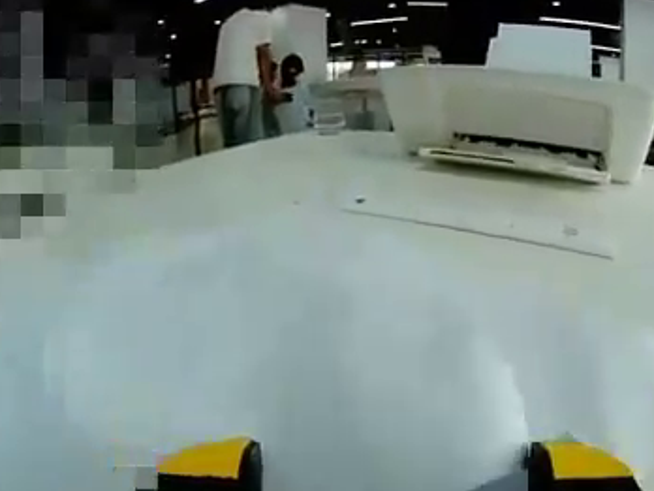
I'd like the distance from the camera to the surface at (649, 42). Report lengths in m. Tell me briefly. Roughly 3.301 meters from the viewpoint.
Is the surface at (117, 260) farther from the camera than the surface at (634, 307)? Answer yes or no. yes
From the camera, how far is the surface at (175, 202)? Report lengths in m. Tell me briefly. Around 0.460 meters.
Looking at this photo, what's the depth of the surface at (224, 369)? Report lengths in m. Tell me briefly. About 0.168 meters from the camera.
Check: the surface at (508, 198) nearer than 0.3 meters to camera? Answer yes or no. no
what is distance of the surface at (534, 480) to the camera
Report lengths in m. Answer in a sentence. Its depth is about 0.082 meters.
